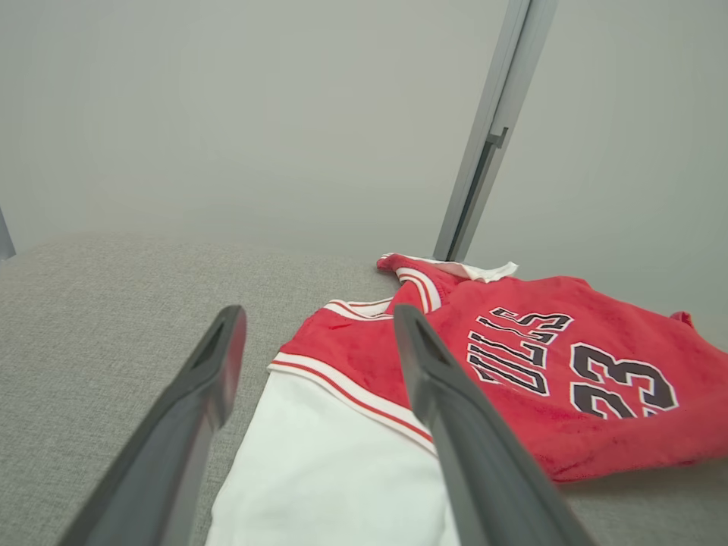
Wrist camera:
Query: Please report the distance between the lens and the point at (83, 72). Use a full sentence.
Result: Looking through the camera, the point at (83, 72) is about 61.1 cm away.
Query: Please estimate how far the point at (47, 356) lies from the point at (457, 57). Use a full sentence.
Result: Going straight from the point at (47, 356) to the point at (457, 57) covers 67.2 cm.
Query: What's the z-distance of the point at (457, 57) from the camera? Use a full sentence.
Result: The camera sees the point at (457, 57) at a depth of 62.4 cm.
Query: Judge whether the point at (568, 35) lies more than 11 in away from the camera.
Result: yes
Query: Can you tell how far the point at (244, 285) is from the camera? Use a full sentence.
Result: The distance from the camera to the point at (244, 285) is 34.6 cm.
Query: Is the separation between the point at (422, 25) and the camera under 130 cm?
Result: yes
